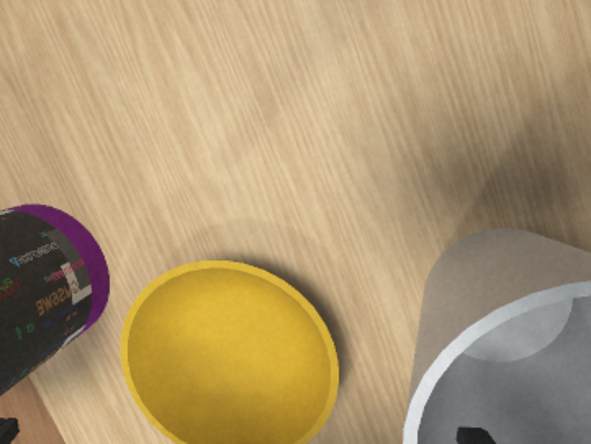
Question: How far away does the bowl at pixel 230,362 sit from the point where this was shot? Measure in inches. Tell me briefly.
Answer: 8.4 in or so.

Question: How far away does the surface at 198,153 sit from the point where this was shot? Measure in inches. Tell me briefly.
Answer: 7.9 in or so.

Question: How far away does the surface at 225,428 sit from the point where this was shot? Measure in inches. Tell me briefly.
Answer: 8.3 in or so.

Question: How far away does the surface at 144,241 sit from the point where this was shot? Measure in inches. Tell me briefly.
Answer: 8.3 in or so.

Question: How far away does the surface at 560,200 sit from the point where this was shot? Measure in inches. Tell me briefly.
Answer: 7.2 in or so.

